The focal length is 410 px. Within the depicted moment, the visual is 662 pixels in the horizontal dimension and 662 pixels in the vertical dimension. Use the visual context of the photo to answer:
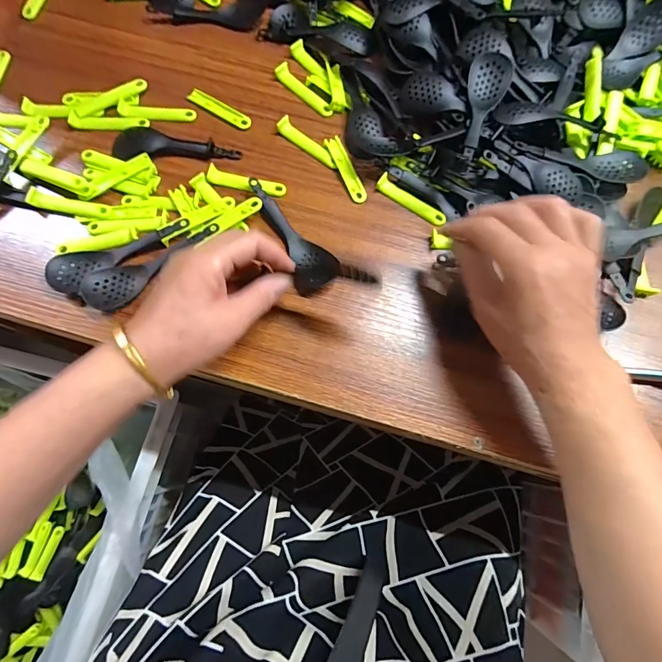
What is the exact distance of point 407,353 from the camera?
0.36 metres

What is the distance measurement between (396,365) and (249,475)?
0.31m

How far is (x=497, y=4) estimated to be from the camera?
0.43 metres

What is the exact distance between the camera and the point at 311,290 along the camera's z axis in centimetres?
37.8

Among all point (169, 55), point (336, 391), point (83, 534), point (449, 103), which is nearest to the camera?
point (336, 391)

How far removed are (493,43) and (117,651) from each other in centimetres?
68.9

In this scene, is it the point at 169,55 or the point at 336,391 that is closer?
the point at 336,391

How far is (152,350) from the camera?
26.5 centimetres

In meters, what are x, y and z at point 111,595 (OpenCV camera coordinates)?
(-0.261, 0.314, 0.482)

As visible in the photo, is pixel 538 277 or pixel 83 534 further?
pixel 83 534

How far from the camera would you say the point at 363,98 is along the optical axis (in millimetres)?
429

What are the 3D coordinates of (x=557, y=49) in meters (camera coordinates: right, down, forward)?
(0.240, -0.299, 0.430)

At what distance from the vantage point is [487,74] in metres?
0.40

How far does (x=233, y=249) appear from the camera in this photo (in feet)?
0.96

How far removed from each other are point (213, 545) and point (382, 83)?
21.43 inches

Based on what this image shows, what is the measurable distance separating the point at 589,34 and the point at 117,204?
1.759 ft

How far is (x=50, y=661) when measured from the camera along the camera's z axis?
0.46 meters

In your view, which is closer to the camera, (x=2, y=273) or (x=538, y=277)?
(x=538, y=277)

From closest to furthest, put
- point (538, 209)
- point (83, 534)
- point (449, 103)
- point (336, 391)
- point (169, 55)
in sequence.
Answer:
point (538, 209), point (336, 391), point (449, 103), point (169, 55), point (83, 534)

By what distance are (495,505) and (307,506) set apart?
0.24m

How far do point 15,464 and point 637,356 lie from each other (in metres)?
0.48

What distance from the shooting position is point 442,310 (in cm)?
37.3

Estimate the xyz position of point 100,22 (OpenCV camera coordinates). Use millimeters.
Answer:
(-269, -360, 474)
